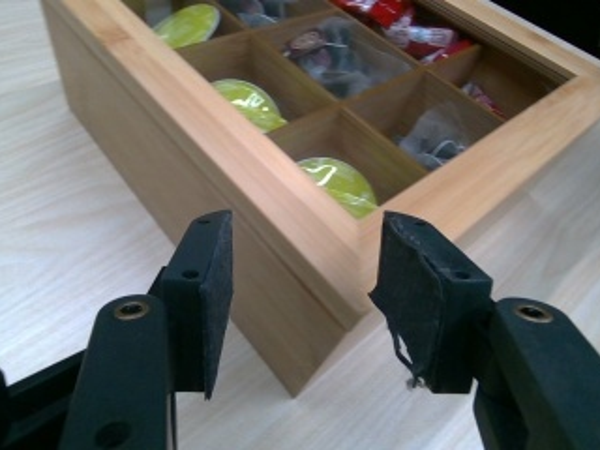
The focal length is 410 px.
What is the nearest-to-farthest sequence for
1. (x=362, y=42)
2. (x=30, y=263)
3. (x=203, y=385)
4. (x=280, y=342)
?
(x=203, y=385), (x=280, y=342), (x=30, y=263), (x=362, y=42)

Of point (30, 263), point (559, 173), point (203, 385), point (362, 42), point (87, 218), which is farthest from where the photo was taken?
point (559, 173)

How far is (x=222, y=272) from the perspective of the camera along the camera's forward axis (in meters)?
0.088

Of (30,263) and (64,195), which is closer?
(30,263)

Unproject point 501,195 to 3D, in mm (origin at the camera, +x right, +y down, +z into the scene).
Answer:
(75, -11, 156)

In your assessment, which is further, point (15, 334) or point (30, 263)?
point (30, 263)

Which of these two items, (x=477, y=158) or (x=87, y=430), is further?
(x=477, y=158)

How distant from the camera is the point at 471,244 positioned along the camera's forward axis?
25.5 centimetres

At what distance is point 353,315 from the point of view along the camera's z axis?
0.343ft

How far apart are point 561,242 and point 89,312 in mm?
285

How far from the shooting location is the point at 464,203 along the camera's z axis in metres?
0.150

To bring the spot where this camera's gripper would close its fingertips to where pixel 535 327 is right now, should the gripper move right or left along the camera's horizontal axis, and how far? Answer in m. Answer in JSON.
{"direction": "right", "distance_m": 0.035}

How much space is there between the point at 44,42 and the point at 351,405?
0.328m

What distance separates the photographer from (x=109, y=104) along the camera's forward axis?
0.191 meters

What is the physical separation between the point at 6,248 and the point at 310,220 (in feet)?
0.526

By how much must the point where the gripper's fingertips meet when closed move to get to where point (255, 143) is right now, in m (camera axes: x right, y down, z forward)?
(-0.019, -0.036, 0.032)

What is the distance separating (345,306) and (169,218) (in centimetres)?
12.0

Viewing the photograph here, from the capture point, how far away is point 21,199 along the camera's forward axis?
0.682 ft

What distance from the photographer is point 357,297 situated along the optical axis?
0.357 ft

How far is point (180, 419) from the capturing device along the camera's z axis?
0.163 meters

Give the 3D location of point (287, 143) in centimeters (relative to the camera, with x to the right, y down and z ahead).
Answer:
(-0.6, -3.6, 17.9)

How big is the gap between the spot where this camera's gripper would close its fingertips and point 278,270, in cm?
2.6

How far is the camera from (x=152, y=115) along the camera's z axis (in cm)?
15.8

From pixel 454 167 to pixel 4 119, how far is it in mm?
260

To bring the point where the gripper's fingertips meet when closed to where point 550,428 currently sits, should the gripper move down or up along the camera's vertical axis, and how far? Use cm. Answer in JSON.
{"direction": "down", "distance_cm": 1.8}

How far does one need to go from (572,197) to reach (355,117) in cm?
21.2

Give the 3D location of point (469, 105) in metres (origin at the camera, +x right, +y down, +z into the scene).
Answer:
(0.089, -0.063, 0.219)
